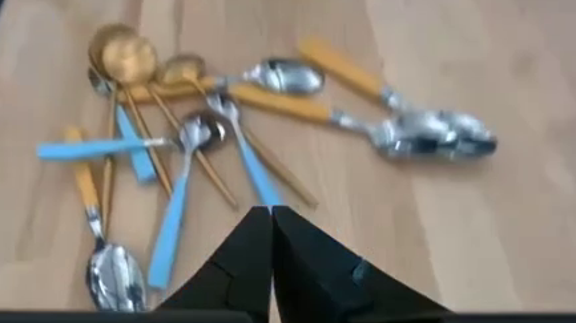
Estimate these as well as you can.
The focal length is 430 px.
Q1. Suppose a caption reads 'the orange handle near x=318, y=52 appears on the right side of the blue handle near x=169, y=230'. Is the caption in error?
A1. no

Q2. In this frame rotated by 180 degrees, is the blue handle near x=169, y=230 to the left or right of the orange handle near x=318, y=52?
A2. right

